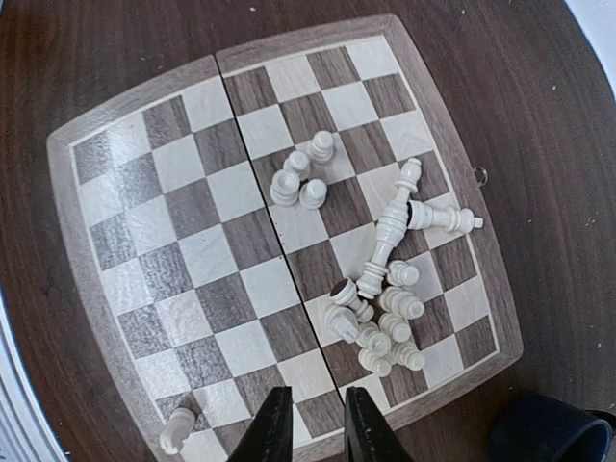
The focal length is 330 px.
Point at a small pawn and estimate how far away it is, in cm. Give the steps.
Pixel: (343, 294)
Opposite edges: (336, 285), (372, 316)
Span in pixels = sqrt((372 - 336)**2 + (316 - 285)**2) = 48 px
Physical span ~ 2.8 cm
Depth = focal length * physical span / span in pixels = 330 * 2.8 / 48 = 19.2 cm
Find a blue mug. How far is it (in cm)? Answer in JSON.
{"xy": [540, 428], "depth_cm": 17.6}
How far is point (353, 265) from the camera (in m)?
0.197
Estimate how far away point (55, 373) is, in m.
0.194
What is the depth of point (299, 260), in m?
0.194
